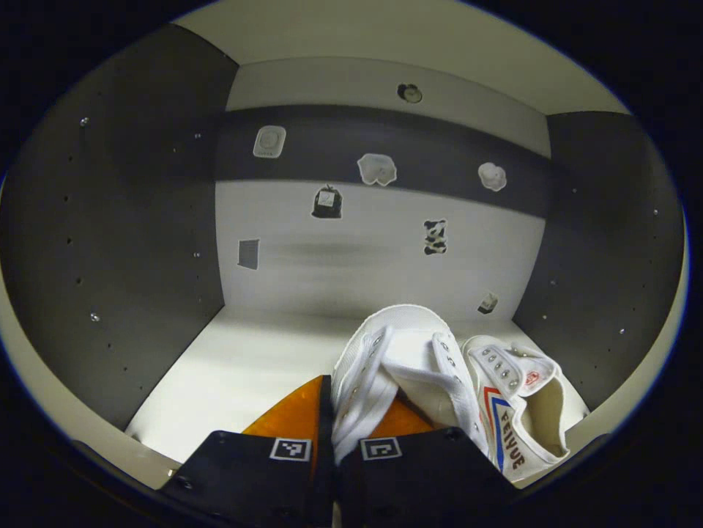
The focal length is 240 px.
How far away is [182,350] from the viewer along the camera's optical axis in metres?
0.203

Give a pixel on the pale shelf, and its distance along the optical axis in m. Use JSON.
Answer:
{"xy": [234, 366], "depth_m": 0.206}

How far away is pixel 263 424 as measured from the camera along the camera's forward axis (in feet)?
0.239

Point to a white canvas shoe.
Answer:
(403, 351)

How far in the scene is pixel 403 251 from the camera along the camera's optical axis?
0.913 ft

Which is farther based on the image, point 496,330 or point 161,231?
point 496,330

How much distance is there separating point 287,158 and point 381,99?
0.425 ft

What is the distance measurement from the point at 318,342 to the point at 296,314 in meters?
0.074

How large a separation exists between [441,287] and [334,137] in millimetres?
251

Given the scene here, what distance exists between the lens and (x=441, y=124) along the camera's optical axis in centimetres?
20.7

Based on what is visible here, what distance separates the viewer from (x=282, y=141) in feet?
0.695

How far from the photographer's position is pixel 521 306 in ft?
1.018

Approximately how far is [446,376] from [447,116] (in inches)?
11.09

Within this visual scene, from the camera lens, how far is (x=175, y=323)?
19.5 cm

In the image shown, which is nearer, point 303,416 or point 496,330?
point 303,416

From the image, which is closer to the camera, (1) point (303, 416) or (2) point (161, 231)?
(1) point (303, 416)

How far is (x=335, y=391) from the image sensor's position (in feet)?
0.377

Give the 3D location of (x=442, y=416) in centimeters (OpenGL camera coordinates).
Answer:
(4.2, -7.5, -7.7)

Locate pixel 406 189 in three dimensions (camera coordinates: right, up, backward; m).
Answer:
(0.061, 0.093, -0.242)
